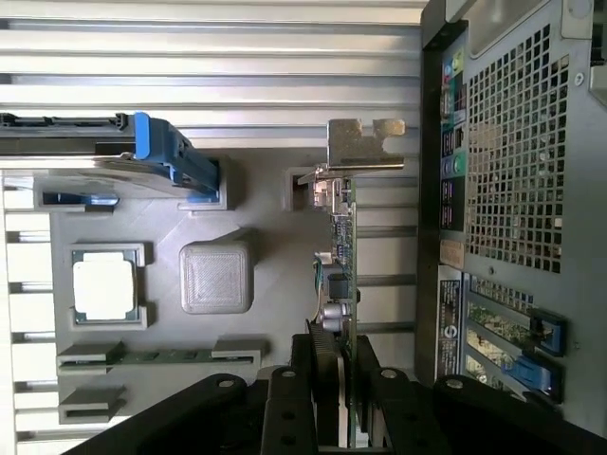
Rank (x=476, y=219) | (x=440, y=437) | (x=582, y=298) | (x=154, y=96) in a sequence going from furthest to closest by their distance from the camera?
1. (x=154, y=96)
2. (x=476, y=219)
3. (x=582, y=298)
4. (x=440, y=437)

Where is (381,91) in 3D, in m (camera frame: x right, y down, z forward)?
(0.061, -0.110, 0.294)

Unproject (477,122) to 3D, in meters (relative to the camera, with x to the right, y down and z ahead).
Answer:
(0.105, -0.066, 0.226)

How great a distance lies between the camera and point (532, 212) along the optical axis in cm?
17.9

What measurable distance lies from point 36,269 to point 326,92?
26.4cm

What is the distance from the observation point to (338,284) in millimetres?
156

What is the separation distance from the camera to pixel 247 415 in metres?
0.11

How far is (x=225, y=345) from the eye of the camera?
28.1 centimetres

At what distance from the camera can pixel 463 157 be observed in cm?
24.5

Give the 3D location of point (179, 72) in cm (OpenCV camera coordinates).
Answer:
(-9.6, -12.2, 28.6)

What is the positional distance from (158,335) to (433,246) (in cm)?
22.1

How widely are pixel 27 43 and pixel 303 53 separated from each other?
0.684 feet

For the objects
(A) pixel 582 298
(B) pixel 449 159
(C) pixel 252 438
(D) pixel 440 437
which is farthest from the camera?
(B) pixel 449 159

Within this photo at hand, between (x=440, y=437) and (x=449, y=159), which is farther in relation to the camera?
(x=449, y=159)

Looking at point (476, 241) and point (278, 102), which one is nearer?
point (476, 241)

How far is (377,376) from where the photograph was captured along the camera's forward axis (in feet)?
0.39

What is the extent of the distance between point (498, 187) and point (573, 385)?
10.5 cm

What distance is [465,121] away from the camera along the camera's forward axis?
0.794ft

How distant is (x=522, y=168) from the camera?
0.603 ft

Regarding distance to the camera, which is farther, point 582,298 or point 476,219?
point 476,219

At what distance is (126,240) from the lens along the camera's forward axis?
283 millimetres

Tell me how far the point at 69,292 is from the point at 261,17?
256mm

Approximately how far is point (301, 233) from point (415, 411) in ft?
0.67
